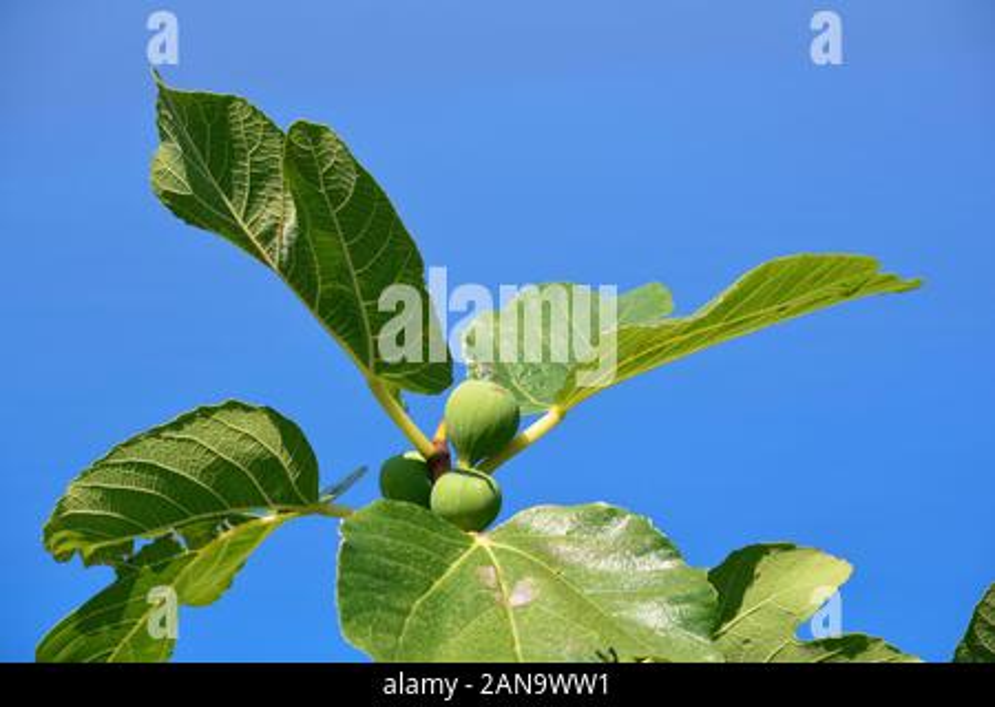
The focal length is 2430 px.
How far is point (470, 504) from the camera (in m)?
1.02
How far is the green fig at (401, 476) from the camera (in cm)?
104.6
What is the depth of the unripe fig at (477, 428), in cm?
105.6
